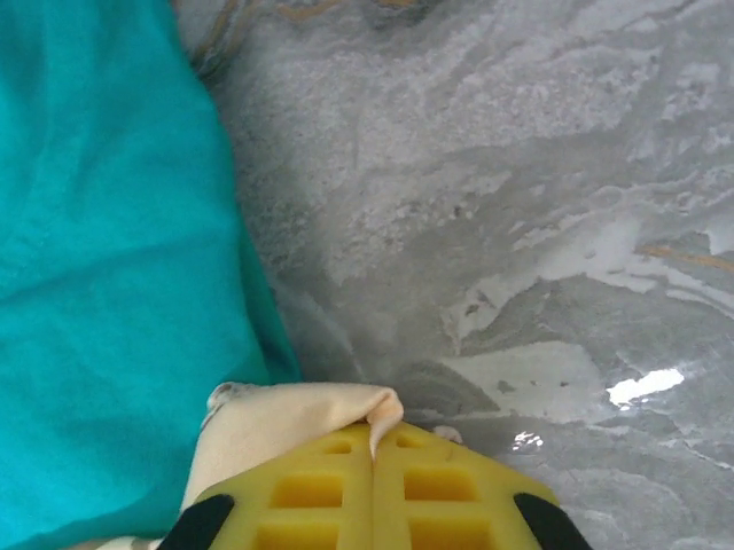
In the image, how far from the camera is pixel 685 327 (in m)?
0.094

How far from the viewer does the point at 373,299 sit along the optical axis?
0.109 m

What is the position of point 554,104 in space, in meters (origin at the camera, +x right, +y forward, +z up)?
(0.039, 0.092, 0.035)

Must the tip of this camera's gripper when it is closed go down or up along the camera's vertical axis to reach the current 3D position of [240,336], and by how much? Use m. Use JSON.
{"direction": "up", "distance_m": 0.023}

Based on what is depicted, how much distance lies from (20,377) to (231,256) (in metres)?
0.051

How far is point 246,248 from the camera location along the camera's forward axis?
104 millimetres

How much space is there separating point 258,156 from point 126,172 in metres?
0.030

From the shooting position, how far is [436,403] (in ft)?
0.359

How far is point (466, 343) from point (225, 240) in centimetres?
5.9

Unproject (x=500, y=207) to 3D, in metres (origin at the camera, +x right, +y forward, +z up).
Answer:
(0.029, 0.098, 0.015)

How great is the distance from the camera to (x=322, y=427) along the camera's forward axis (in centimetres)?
8.5

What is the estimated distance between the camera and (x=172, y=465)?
9.4 centimetres

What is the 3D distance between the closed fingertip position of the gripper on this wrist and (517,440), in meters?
0.037

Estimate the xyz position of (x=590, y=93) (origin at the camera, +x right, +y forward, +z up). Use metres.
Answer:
(0.045, 0.090, 0.037)

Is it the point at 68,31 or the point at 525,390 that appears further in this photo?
the point at 525,390

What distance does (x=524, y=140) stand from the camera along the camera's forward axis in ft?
0.311

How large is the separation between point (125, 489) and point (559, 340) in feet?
0.322

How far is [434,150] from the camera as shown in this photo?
99 millimetres

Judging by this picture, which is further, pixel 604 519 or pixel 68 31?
pixel 604 519

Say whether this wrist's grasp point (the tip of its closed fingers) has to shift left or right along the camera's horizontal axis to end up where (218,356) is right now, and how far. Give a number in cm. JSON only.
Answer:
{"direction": "left", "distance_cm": 3.2}

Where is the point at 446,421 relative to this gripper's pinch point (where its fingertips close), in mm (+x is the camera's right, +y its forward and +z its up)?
(18, 16, 0)

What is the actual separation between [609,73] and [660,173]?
23mm

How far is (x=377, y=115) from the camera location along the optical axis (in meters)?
0.101
